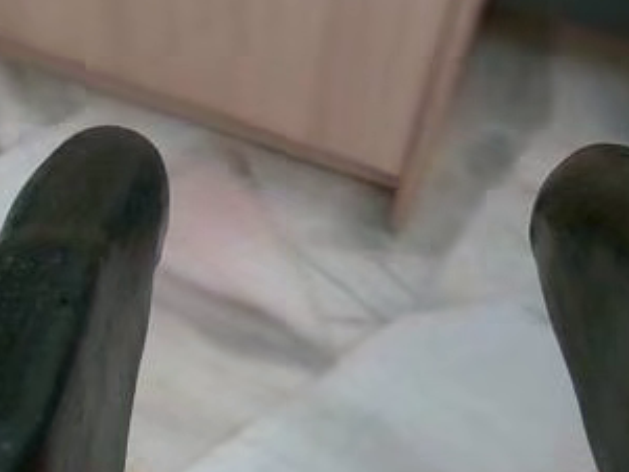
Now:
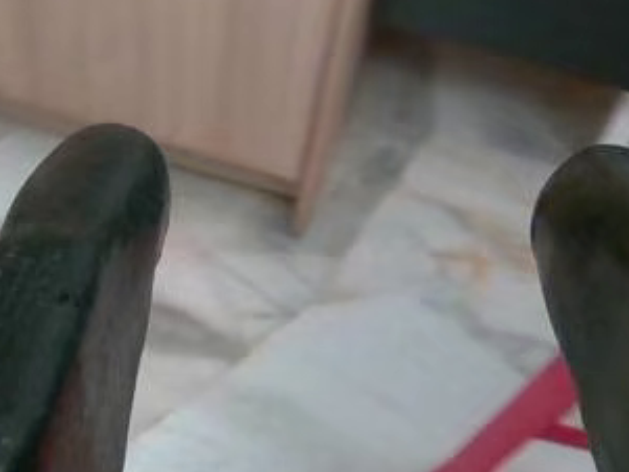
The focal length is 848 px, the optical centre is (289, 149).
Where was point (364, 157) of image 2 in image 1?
[472, 146]
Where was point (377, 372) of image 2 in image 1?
[476, 393]
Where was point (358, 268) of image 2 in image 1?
[460, 272]
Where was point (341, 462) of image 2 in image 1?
out of view
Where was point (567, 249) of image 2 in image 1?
on the gripper
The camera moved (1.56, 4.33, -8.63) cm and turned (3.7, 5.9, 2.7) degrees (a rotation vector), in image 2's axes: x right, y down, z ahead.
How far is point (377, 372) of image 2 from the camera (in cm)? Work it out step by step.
Same point in image 1: (476, 393)
Lens distortion: small
Without the rotation = (476, 393) rotated by (-3.7, -5.9, -2.7) degrees = (402, 441)
Parallax in y = 441 - 372 = 69 px
Pixels from centre = 441 - 149 = 292 px
Depth = (focal length × move down - pixels from centre × move ahead) / parallax = (848 × 4.33 - 292 × (-8.63)) / 69 = (3671.84 - (-2519.96)) / 69 = 6191.8 / 69 = 89.7 cm
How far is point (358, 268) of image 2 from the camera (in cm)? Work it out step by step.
Same point in image 1: (460, 272)
Lens distortion: small
Without the rotation = (460, 272) rotated by (-3.7, -5.9, -2.7) degrees = (379, 320)
Parallax in y = 320 - 268 = 52 px
Pixels from centre = 320 - 149 = 171 px
Depth = (focal length × move down - pixels from centre × move ahead) / parallax = (848 × 4.33 - 171 × (-8.63)) / 52 = (3671.84 - (-1475.73)) / 52 = 5147.57 / 52 = 99.0 cm
